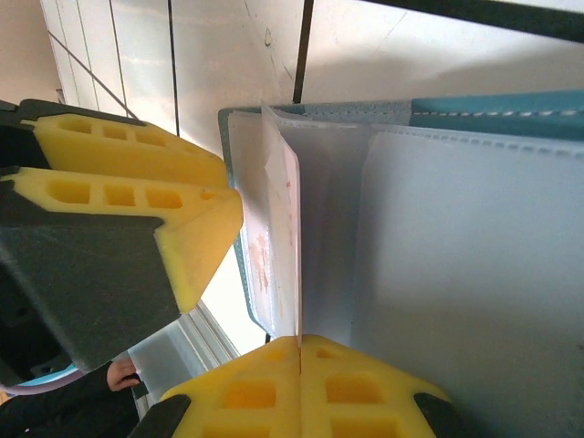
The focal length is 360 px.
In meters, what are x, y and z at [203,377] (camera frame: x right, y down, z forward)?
(-0.017, 0.030, 0.069)

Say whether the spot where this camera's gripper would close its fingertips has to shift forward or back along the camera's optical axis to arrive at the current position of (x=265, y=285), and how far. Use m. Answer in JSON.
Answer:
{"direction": "forward", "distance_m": 0.056}

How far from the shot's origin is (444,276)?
76 mm

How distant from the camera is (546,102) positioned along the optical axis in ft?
0.203

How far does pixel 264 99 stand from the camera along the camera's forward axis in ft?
0.424

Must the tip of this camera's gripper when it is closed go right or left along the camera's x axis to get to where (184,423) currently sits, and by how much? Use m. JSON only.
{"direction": "left", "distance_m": 0.019}

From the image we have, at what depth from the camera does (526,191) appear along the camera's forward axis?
0.060 m

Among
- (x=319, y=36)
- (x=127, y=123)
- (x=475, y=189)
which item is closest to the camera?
(x=475, y=189)

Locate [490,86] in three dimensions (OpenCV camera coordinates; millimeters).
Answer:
(38, -26, 69)

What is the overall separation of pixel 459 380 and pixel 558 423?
0.057ft

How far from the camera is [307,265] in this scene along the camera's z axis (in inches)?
4.36

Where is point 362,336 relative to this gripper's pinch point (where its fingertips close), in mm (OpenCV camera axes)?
(18, -2, 11)

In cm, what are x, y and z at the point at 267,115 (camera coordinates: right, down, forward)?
(-0.8, -3.4, 11.5)

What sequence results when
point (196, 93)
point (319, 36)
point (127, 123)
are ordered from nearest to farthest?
point (319, 36) < point (127, 123) < point (196, 93)

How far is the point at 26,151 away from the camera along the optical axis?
10.9 cm

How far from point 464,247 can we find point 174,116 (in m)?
0.176

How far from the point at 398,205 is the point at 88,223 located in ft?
0.235

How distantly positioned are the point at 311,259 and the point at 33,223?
2.78 inches

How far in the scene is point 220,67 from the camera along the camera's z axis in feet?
0.484

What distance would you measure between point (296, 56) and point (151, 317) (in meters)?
0.089

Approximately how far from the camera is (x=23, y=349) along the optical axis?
105 millimetres

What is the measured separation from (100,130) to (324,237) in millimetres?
85

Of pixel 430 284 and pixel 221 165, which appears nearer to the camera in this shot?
pixel 430 284

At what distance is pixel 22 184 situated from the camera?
86 mm

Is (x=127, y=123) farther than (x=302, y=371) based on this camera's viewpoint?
Yes

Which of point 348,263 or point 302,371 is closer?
point 302,371

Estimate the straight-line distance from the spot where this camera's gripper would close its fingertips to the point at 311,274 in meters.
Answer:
0.026
